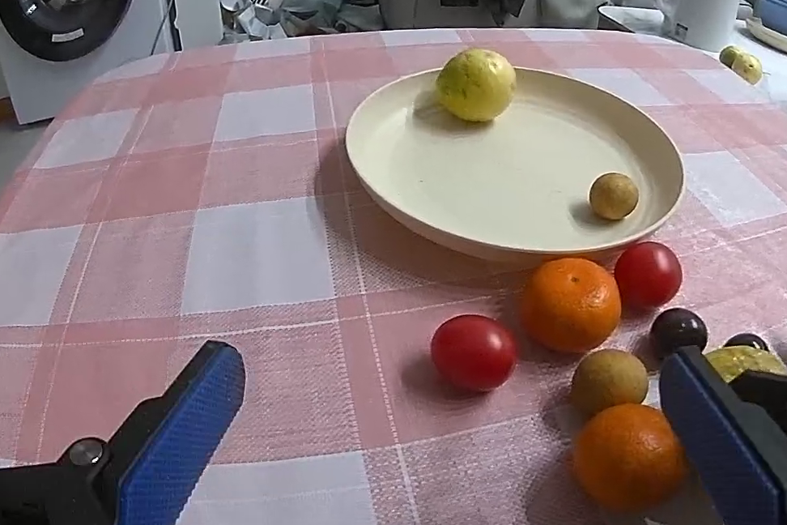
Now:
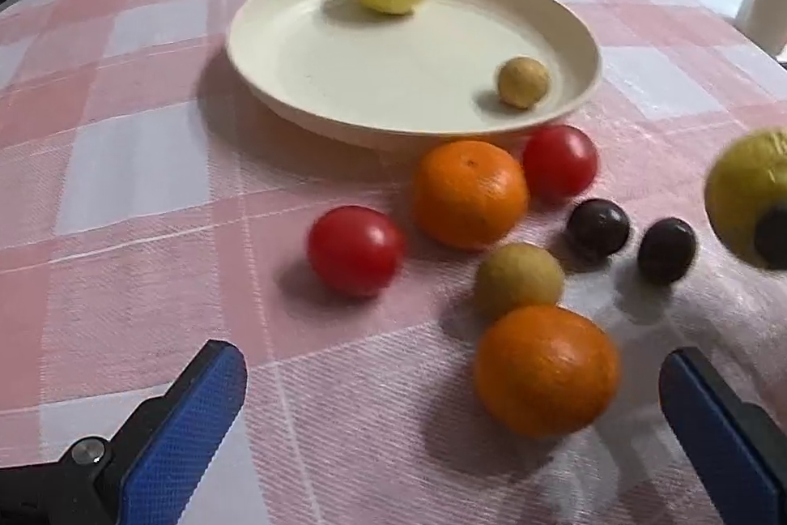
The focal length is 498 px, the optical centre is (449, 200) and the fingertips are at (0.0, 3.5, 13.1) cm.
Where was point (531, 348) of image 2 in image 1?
[621, 438]
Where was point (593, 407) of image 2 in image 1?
[672, 487]
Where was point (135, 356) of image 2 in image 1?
[265, 432]
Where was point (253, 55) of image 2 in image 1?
[369, 160]
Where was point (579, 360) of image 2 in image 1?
[660, 448]
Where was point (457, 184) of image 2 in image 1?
[563, 298]
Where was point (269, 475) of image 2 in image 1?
out of view
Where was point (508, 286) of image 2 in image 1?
[602, 387]
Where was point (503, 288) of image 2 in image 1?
[598, 388]
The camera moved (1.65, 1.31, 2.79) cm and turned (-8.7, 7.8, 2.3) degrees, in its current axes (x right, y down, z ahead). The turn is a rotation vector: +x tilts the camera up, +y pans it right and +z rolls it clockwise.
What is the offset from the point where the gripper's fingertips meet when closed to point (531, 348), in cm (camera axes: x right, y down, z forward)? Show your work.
Same point in image 1: (621, 438)
Lens distortion: too large to triangulate
Estimated depth ≈ 12.1 cm
Right of the camera ≈ 2.1 cm
Down from the camera ≈ 3.8 cm
From the fingertips = (right, down, depth) − fingertips = (2.1, 3.8, 12.1) − (0.0, 3.5, 13.1) = (2.1, 0.3, -1.0) cm
Would the fingertips close on that exact spot? maybe
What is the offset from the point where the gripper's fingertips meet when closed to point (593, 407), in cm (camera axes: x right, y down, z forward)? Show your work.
Same point in image 1: (672, 487)
Lens distortion: too large to triangulate
Estimated depth ≈ 11.8 cm
Right of the camera ≈ 3.8 cm
Down from the camera ≈ 5.4 cm
From the fingertips = (right, down, depth) − fingertips = (3.8, 5.4, 11.8) − (0.0, 3.5, 13.1) = (3.8, 1.9, -1.3) cm
Would the fingertips close on that exact spot? maybe
